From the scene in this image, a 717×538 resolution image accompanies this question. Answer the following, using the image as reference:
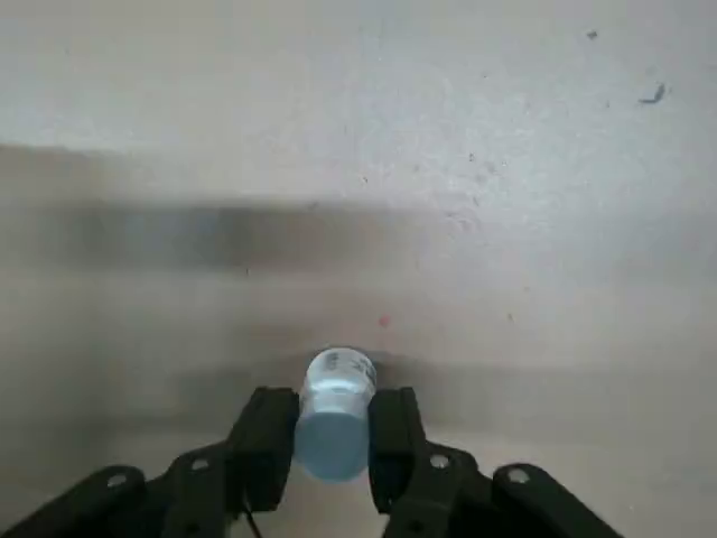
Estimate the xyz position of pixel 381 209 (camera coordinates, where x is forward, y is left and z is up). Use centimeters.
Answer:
(18.9, -0.8, 2.8)

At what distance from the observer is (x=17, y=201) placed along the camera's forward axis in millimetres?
191

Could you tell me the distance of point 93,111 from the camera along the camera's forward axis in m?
0.18

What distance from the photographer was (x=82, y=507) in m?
0.08

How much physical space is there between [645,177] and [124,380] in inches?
9.95

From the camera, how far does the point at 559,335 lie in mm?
197

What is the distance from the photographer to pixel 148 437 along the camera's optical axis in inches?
8.18

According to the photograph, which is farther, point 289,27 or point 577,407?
point 577,407

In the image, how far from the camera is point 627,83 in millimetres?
180

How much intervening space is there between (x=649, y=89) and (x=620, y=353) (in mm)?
116

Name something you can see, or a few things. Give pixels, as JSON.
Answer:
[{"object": "small round medicine bottle", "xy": [333, 401]}]

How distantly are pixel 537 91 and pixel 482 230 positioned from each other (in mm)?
62

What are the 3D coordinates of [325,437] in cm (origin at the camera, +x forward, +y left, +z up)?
(13.2, 1.1, -5.0)

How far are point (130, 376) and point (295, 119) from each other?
14.1cm

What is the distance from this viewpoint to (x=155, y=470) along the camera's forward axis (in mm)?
211

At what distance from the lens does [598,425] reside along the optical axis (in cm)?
20.4
